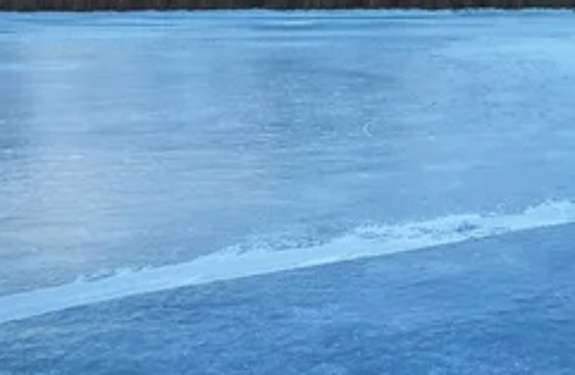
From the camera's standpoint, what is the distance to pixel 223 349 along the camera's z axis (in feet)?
10.7

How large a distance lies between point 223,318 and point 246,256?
83cm

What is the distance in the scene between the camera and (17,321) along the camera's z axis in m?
3.59

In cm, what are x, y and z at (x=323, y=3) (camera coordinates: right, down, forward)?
(121, -630, 3355)

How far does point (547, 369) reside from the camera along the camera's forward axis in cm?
299

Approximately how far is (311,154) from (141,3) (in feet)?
86.6

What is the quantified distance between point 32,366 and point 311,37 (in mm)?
17813

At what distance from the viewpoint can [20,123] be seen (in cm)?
861

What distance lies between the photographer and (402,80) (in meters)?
11.8

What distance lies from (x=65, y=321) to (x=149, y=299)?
0.34m

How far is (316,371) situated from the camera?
305 centimetres

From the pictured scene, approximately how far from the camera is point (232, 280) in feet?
13.2

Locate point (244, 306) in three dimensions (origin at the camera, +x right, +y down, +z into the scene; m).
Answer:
(-0.15, 0.42, 3.68)

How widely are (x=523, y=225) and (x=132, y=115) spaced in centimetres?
492

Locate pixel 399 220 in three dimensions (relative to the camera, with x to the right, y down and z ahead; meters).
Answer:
(0.57, 0.17, 4.97)

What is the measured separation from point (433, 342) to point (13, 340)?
1.36 metres

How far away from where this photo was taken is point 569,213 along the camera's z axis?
5035 millimetres

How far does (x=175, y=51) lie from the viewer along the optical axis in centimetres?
1656
